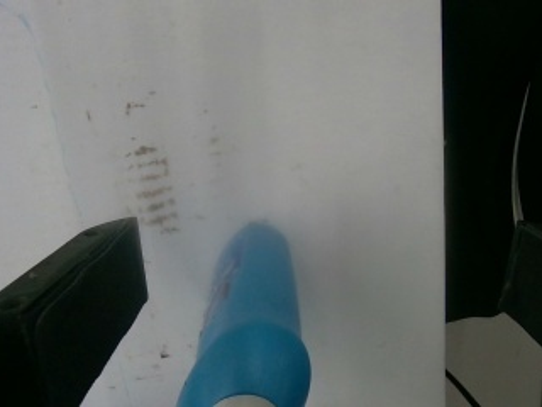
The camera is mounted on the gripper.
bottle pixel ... (253, 323)
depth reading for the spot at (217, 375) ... 5.9 inches
